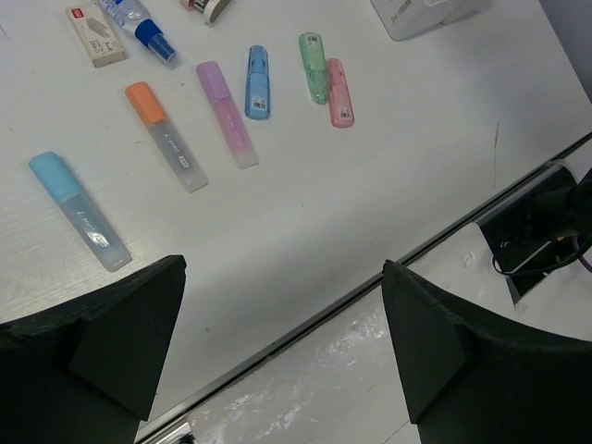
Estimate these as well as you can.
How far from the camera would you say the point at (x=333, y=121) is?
I'd say 0.422 m.
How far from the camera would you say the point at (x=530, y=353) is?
I'd say 0.054 m.
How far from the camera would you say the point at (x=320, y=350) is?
I'd say 0.379 m.
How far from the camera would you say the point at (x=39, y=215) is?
I'd say 0.316 m.
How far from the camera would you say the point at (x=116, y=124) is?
I'd say 0.348 m.
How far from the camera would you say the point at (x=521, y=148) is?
I'd say 0.523 m.
